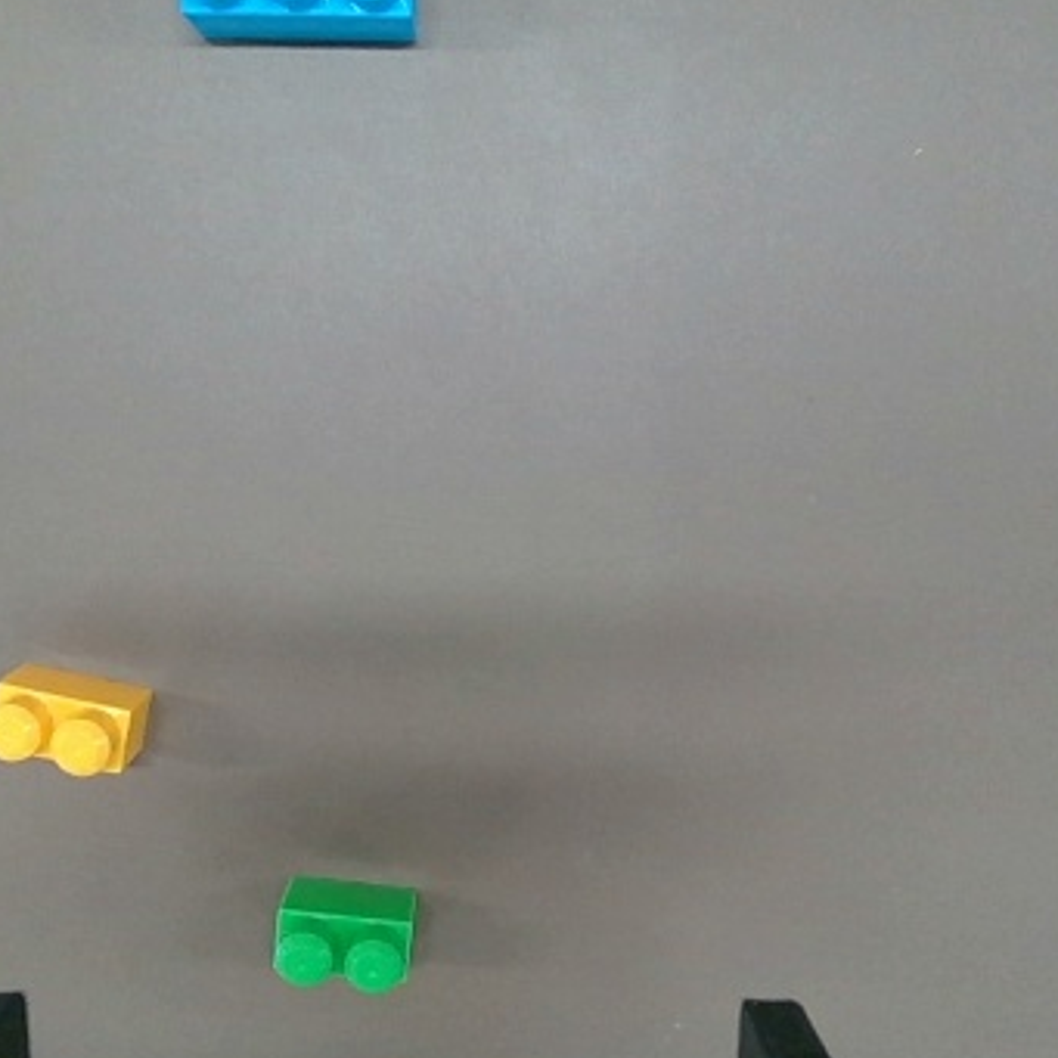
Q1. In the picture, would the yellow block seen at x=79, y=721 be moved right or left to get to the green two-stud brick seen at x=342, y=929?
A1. right

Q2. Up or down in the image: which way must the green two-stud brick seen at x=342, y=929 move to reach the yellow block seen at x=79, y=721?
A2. up

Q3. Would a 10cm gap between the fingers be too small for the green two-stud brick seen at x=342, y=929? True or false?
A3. false

